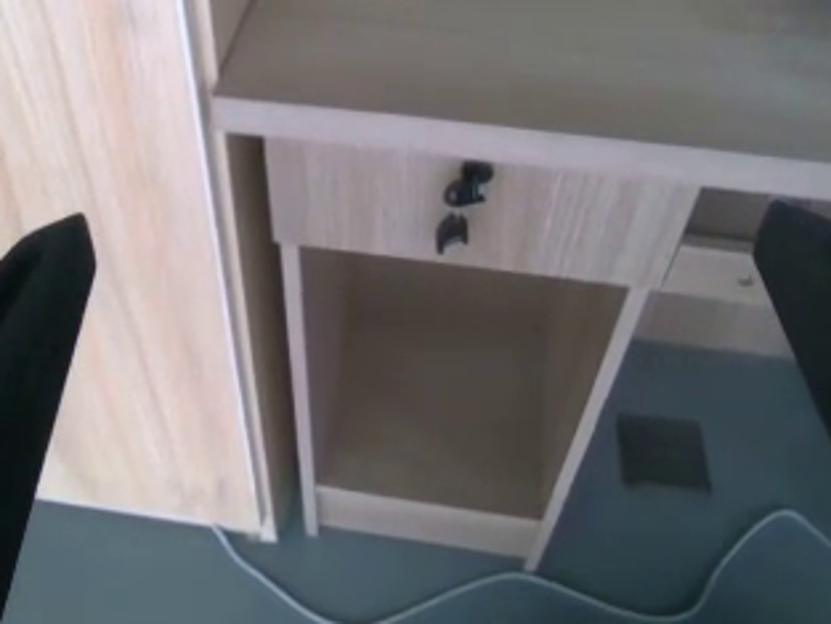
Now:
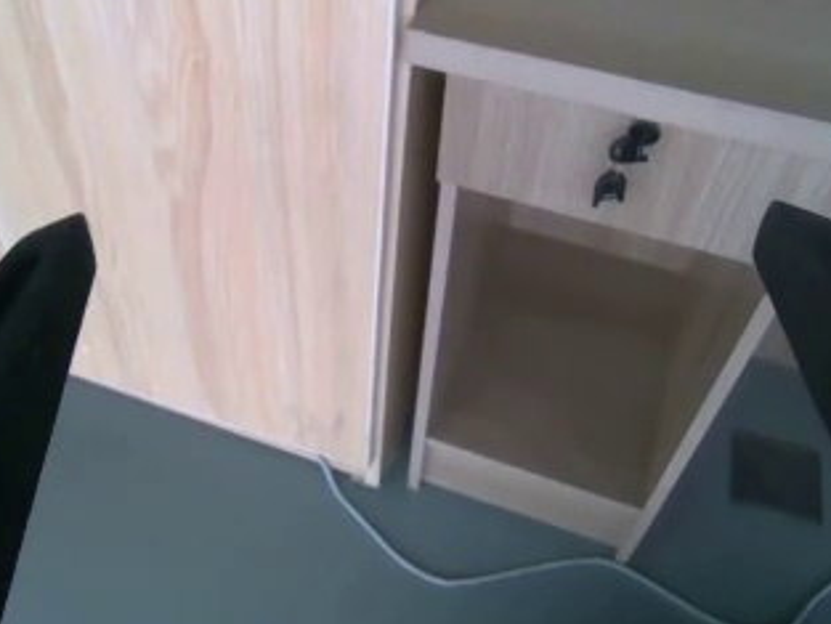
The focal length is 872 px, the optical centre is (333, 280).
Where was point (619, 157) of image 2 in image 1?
[456, 201]
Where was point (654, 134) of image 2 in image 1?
[487, 173]
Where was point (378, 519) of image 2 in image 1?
[281, 576]
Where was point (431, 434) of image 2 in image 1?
[320, 482]
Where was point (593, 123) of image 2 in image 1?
[424, 170]
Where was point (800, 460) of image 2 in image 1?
[682, 433]
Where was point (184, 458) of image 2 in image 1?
[66, 548]
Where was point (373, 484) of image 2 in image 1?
[270, 540]
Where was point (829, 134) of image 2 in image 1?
[658, 154]
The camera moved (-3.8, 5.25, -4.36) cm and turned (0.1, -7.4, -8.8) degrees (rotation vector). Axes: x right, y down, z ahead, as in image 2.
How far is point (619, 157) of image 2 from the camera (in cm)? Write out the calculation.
Same point in image 1: (456, 201)
Lens distortion: small
Without the rotation = (456, 201) rotated by (-0.1, 7.4, 8.8) degrees = (584, 229)
Shift in y = 229 − 157 = 72 px
Pixels from centre = 229 − 280 = -51 px
Depth = (focal length × move down − pixels from centre × move ahead) ÷ shift = (872 × 5.25 − (-51) × (-4.36)) ÷ 72 = (4578 − 222.36) ÷ 72 = 4355.64 ÷ 72 = 60.5 cm
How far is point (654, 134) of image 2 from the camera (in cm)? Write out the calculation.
Same point in image 1: (487, 173)
Lens distortion: small
Without the rotation = (487, 173) rotated by (-0.1, 7.4, 8.8) degrees = (621, 205)
Shift in y = 205 − 134 = 71 px
Pixels from centre = 205 − 280 = -75 px
Depth = (focal length × move down − pixels from centre × move ahead) ÷ shift = (872 × 5.25 − (-75) × (-4.36)) ÷ 71 = (4578 − 327) ÷ 71 = 4251 ÷ 71 = 59.9 cm
